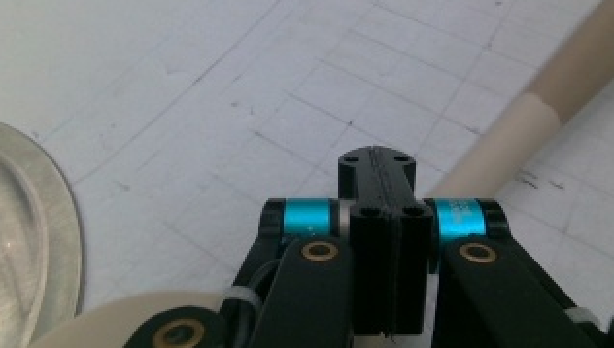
So how far away from us is the handle at 599,39 in this picture? Reply in plain English. Measured from the camera, the handle at 599,39 is 134 mm away.
How far into the scene is pixel 187,137, counting from the camera? Reply in plain English. In this image, the depth of pixel 187,137 is roughly 137 mm.
From the camera, how far is pixel 203,179? Reply in plain English. The distance between the lens and pixel 203,179 is 128 mm.
For this image, determine the depth of pixel 546,109. Reply in plain English. Measured from the camera, pixel 546,109 is 128 mm away.
Identify the one closer to the camera: pixel 335,18 or pixel 298,158. Reply in plain English. Of pixel 298,158 and pixel 335,18, the one nearer the lens is pixel 298,158.
